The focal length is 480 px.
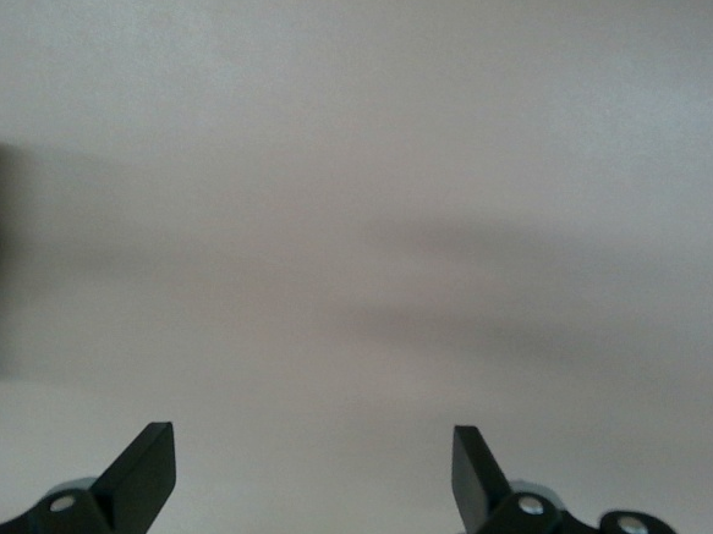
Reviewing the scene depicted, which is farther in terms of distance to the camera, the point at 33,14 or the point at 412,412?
the point at 412,412

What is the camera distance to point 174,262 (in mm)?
458

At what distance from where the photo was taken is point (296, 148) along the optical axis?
428 millimetres

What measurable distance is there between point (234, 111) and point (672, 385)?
0.52 m

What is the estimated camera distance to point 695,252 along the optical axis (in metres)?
0.46

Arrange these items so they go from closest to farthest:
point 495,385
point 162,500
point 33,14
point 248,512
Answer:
point 162,500 → point 33,14 → point 495,385 → point 248,512

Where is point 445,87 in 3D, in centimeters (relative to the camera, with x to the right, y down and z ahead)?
(7.8, -15.8, 41.4)

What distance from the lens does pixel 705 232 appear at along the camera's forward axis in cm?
45.3

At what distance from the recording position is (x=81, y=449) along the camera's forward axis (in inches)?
20.40

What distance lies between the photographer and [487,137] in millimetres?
427

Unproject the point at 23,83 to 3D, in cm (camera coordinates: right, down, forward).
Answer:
(-29.5, -16.3, 41.1)

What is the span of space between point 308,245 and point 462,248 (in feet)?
0.48

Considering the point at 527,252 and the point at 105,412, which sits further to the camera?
the point at 105,412

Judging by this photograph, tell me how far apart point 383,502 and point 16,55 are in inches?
22.68

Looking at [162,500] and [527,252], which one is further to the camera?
[527,252]

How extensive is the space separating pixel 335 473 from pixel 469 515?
43.7 cm

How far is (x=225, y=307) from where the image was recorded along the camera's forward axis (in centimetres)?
47.2

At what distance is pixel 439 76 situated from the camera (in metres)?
0.41

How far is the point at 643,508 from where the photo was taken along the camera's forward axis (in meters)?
0.54

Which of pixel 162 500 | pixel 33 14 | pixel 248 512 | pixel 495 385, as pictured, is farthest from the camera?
pixel 248 512

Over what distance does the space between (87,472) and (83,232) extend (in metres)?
0.28

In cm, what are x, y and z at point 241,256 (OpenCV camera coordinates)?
(-11.1, -1.1, 45.6)

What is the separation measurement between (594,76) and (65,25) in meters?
0.46
